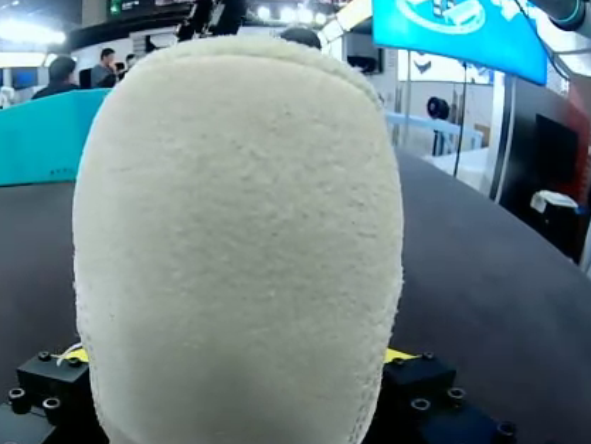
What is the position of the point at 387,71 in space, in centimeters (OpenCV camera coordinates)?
(161.4, -243.1, 435.6)

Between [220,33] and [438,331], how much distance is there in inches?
11.27

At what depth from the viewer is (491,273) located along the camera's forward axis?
22.3cm

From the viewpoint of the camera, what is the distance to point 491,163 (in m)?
1.62

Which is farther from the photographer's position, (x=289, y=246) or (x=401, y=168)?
(x=401, y=168)

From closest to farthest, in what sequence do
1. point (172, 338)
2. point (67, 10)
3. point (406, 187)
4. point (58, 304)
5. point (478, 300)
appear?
point (172, 338), point (58, 304), point (478, 300), point (406, 187), point (67, 10)

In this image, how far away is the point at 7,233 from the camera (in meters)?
0.20

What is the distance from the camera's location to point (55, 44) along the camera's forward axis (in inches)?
146.64

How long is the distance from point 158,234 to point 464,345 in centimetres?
17.7

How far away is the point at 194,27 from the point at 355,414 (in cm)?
28.7

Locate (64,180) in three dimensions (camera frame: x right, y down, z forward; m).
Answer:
(-0.347, -0.066, 0.355)

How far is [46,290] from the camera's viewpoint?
0.15 meters

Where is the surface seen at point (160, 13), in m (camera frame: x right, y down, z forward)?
(-2.474, -4.276, 4.532)

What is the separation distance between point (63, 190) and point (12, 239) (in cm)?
14.7

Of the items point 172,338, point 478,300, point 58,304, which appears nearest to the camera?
point 172,338

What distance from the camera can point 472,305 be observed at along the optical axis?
18.2cm

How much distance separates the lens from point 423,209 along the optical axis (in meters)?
0.35

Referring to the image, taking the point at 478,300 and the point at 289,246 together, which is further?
the point at 478,300

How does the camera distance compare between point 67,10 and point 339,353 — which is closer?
point 339,353

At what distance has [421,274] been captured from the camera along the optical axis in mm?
216

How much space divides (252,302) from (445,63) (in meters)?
4.27

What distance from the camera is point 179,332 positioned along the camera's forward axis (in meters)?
0.04

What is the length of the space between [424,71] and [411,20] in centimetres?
287.3
